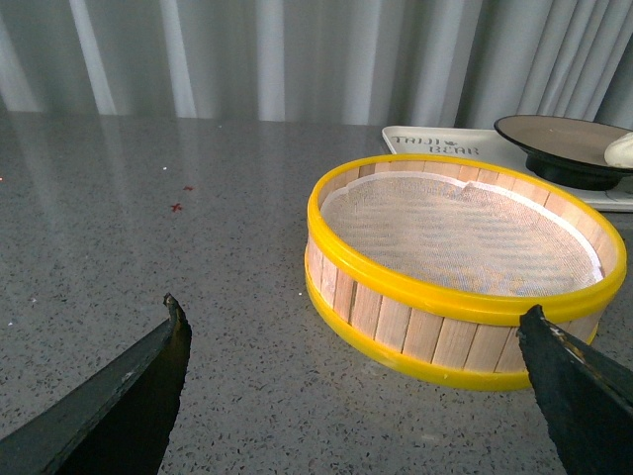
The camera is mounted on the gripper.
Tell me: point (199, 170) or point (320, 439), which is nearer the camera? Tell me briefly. Should be point (320, 439).
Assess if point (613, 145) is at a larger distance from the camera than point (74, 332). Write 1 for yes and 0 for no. 1
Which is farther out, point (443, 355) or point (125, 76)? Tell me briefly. Point (125, 76), I'd say.
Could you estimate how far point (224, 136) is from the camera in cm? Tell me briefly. Point (224, 136) sits about 64.5 centimeters away.
